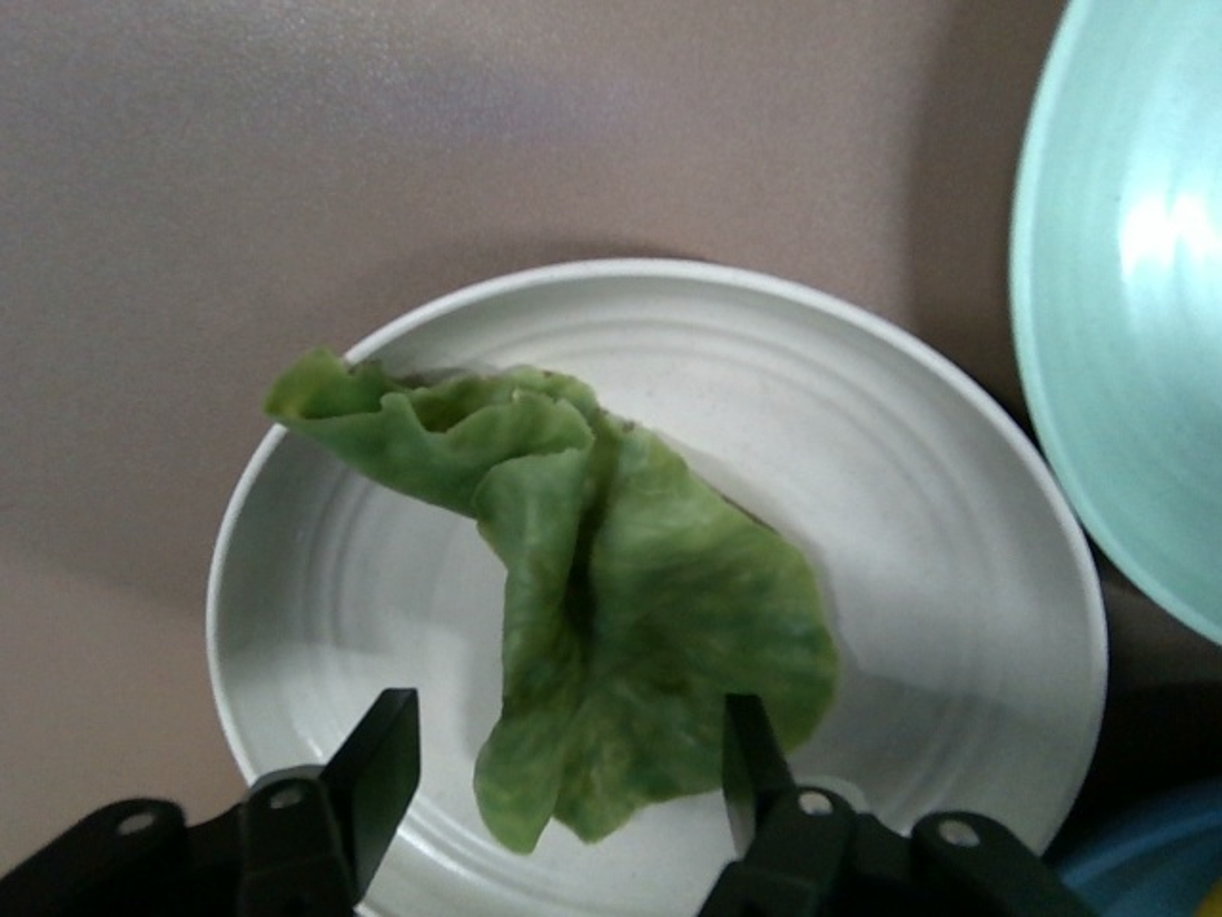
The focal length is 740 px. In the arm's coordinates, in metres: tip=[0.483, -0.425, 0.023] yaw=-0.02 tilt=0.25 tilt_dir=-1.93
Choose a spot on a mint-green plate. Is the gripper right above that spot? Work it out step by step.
Mint-green plate: pixel (1117, 205)
Spot straight below the gripper: (575, 721)
Error right in the picture ≈ 0.104 m
Error up in the picture ≈ 0.112 m
Picture right, in the arm's axes = (cos(yaw), sin(yaw)) = (cos(-0.02), sin(-0.02)) = (1.000, -0.020)
Picture up, in the arm's axes = (-sin(yaw), cos(yaw)) = (0.020, 1.000)
Move = error right × picture right + error up × picture up = 0.104 × (1.000, -0.020) + 0.112 × (0.020, 1.000) = (0.106, 0.110) m
Goal = tip + move = (0.483, -0.425) + (0.106, 0.110) = (0.589, -0.315) m
Length of the move = √(0.106² + 0.110²) = 0.153 m
Lined up (within 0.02 m)? 0.153 ≥ 0.02, so no
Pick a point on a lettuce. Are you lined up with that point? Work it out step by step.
Lettuce: pixel (655, 602)
Spot straight below the gripper: (575, 721)
Error right in the picture ≈ 0.019 m
Error up in the picture ≈ 0.030 m
Picture right, in the arm's axes = (cos(yaw), sin(yaw)) = (cos(-0.02), sin(-0.02)) = (1.000, -0.020)
Picture up, in the arm's axes = (-sin(yaw), cos(yaw)) = (0.020, 1.000)
Move = error right × picture right + error up × picture up = 0.019 × (1.000, -0.020) + 0.030 × (0.020, 1.000) = (0.020, 0.030) m
Goal = tip + move = (0.483, -0.425) + (0.020, 0.030) = (0.503, -0.395) m
Length of the move = √(0.020² + 0.030²) = 0.036 m
Lined up (within 0.02 m)? 0.036 ≥ 0.02, so no
